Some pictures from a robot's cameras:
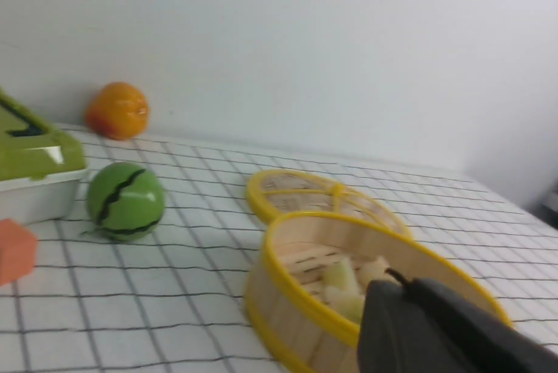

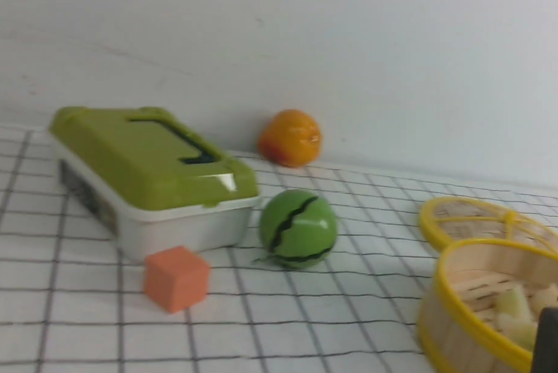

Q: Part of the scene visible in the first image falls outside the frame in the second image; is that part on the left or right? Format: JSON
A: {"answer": "right"}
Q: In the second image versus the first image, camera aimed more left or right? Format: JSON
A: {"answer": "left"}
